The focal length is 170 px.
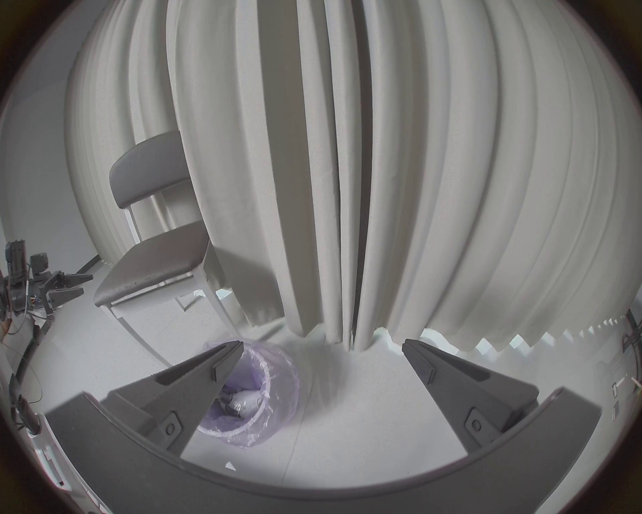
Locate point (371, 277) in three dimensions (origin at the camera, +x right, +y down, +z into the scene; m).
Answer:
(0.113, 0.045, 0.370)

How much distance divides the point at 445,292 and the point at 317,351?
484mm

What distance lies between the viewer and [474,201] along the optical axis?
0.845ft

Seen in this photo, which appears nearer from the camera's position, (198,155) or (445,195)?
(445,195)

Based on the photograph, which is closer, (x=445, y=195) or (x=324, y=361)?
(x=445, y=195)

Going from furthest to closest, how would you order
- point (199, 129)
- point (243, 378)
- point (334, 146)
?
1. point (243, 378)
2. point (199, 129)
3. point (334, 146)

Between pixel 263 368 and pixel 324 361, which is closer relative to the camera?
pixel 263 368

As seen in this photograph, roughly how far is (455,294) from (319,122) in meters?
0.56

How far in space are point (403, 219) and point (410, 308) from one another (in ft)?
0.85

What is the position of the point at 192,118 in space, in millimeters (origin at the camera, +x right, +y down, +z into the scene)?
(-300, -325, 278)

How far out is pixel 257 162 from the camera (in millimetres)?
342

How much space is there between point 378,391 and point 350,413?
0.12m

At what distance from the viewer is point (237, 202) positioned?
426mm

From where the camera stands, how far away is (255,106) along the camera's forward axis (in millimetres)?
250

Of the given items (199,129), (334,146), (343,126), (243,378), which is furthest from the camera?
(243,378)

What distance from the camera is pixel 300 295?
51.5cm

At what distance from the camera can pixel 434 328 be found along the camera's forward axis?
0.56 m

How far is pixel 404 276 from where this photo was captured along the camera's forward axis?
1.517ft

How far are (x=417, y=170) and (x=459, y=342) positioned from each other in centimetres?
60.2

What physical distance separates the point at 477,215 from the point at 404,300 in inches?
11.83

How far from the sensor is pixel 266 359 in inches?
14.11

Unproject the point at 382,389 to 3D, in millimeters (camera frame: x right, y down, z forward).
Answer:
(204, 433, 464)

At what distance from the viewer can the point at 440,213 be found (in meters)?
0.30
